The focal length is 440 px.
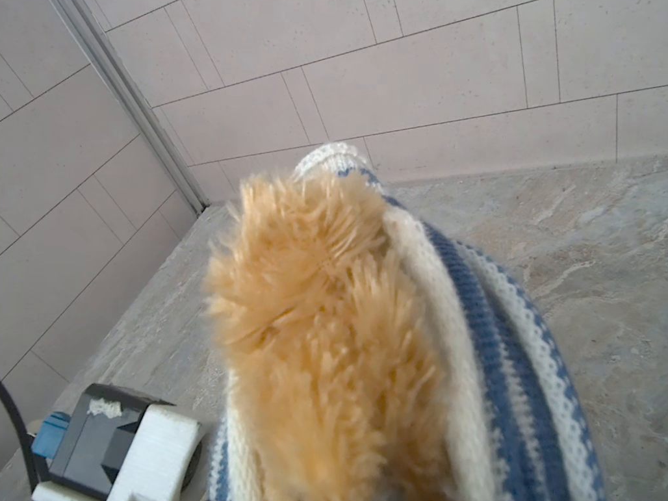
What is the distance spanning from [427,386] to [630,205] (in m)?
0.50

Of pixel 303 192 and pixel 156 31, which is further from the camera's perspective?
pixel 156 31

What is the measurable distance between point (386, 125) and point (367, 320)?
591 millimetres

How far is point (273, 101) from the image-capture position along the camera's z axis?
0.69 m

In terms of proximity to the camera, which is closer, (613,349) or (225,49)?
(613,349)

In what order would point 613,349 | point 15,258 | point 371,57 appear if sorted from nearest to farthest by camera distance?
point 613,349
point 371,57
point 15,258

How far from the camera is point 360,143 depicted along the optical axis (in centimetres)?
68.8

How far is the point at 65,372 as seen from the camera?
70.1 centimetres

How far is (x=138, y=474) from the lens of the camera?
0.18 m

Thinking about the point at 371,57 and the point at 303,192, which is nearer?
the point at 303,192

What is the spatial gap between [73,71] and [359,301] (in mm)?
803

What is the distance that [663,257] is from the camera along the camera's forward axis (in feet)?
1.39

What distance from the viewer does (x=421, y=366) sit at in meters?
0.09

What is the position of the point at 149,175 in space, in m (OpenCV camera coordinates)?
(-0.350, -0.132, 0.826)

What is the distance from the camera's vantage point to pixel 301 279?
98 mm

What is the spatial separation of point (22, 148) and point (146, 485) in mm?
655

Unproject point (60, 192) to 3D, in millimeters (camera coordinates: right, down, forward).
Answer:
(-435, -87, 695)

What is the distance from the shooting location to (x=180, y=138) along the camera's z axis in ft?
2.70

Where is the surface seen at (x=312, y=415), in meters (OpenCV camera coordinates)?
(-0.004, 0.029, 0.084)

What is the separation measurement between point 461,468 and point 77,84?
0.83 metres

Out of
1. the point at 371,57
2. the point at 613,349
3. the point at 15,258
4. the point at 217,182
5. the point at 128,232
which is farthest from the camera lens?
the point at 217,182

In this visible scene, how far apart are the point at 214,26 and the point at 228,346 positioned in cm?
65.5

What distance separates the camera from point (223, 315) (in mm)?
104
